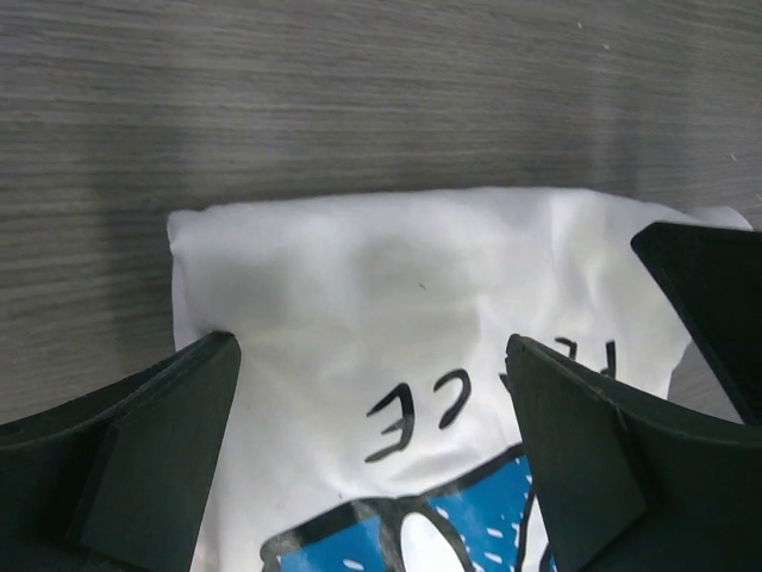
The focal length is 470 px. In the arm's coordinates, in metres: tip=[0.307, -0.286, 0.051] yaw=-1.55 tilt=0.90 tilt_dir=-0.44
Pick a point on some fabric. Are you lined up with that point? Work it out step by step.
Fabric: at (372, 455)
Spot straight below the gripper: (362, 341)
Error right in the picture ≈ 0.004 m
Error up in the picture ≈ -0.041 m
Picture right, in the arm's axes = (cos(yaw), sin(yaw)) = (cos(-1.55), sin(-1.55)) = (0.021, -1.000)
Picture up, in the arm's axes = (-sin(yaw), cos(yaw)) = (1.000, 0.021)
Move = error right * picture right + error up * picture up = 0.004 * (0.021, -1.000) + (-0.041) * (1.000, 0.021) = (-0.041, -0.005) m
Goal = tip + move = (0.307, -0.286) + (-0.041, -0.005) = (0.266, -0.291) m
Distance to move = sqrt((-0.041)^2 + (-0.005)^2) = 0.041 m
Lined up (within 0.02 m)? 0.041 >= 0.02, so no
